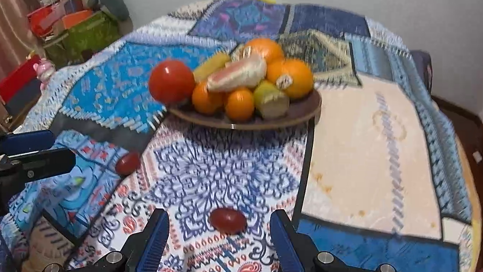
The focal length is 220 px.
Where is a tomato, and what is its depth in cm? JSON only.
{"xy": [171, 81], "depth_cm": 20.6}
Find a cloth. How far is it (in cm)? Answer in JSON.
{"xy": [374, 179], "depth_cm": 17.8}
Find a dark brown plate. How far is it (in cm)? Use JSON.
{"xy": [307, 108], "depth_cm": 22.9}
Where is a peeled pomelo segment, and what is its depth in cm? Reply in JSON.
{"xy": [245, 73], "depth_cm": 20.3}
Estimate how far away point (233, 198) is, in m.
0.185
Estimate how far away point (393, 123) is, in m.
0.215
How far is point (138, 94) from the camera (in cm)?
29.8
